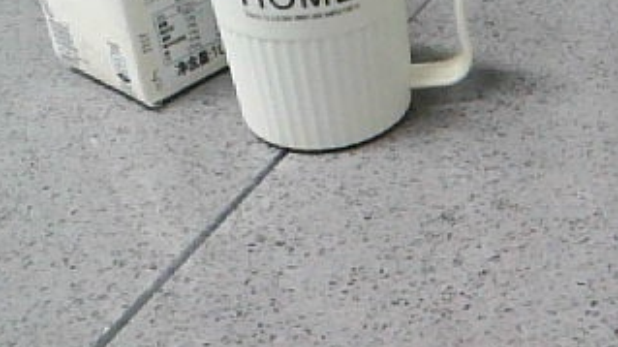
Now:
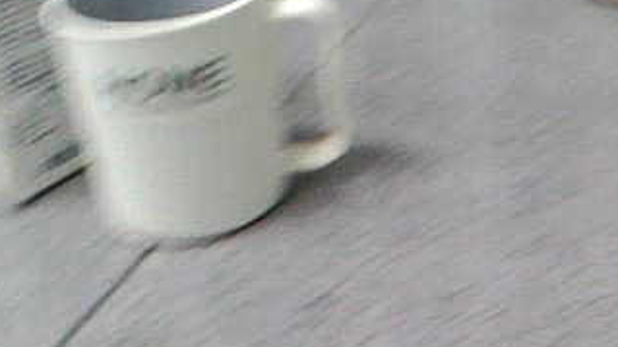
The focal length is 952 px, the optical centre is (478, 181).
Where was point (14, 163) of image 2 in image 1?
[152, 64]
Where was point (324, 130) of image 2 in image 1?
[449, 50]
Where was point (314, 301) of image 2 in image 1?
[442, 217]
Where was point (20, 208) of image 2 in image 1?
[159, 106]
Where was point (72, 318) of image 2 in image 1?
[209, 217]
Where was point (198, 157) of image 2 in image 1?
[334, 68]
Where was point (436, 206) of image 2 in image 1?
[562, 132]
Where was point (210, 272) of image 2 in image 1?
[339, 181]
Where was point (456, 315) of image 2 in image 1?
[584, 240]
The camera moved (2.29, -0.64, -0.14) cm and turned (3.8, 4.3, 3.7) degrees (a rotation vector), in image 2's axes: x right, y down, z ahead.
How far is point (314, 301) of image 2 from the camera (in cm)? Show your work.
Match in image 1: (442, 217)
Lens distortion: small
Without the rotation = (442, 217) rotated by (-3.8, -4.3, -3.7) degrees = (374, 285)
Shift in x = 374 - 314 = 60 px
Pixels from centre = 374 - 478 = -104 px
Depth = (focal length × move right - pixels from centre × move ahead) / shift = (952 × 2.29 - (-104) × (-0.14)) / 60 = (2180.08 - 14.56) / 60 = 2165.52 / 60 = 36.1 cm
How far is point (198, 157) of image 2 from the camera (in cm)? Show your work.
Match in image 1: (334, 68)
Lens distortion: small
Without the rotation = (334, 68) rotated by (-3.8, -4.3, -3.7) degrees = (256, 142)
Shift in x = 256 - 198 = 58 px
Pixels from centre = 256 - 478 = -222 px
Depth = (focal length × move right - pixels from centre × move ahead) / shift = (952 × 2.29 - (-222) × (-0.14)) / 58 = (2180.08 - 31.08) / 58 = 2149 / 58 = 37.1 cm
